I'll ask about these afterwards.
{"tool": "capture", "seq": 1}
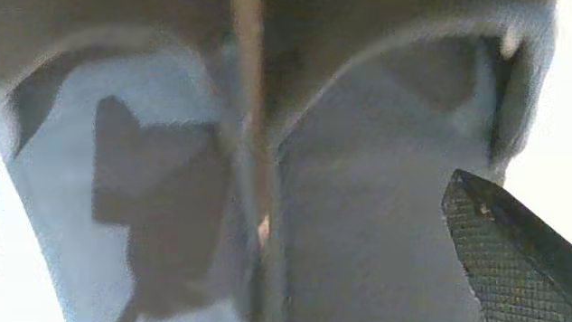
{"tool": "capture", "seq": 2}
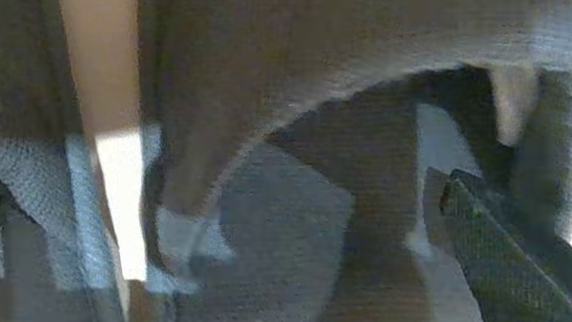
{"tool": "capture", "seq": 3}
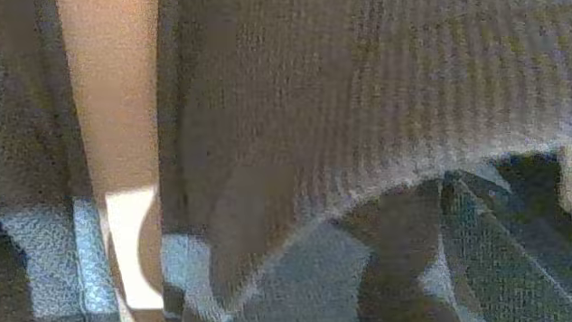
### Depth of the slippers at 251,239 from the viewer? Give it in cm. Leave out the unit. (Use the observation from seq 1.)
21.0

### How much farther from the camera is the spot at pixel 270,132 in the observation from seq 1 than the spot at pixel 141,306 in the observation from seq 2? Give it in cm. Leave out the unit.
9.1

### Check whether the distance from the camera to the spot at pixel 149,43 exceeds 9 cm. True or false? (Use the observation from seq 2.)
True

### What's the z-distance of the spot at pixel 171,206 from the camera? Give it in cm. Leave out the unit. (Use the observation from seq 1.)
20.2

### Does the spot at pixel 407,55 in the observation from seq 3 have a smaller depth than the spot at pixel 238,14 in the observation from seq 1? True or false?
True

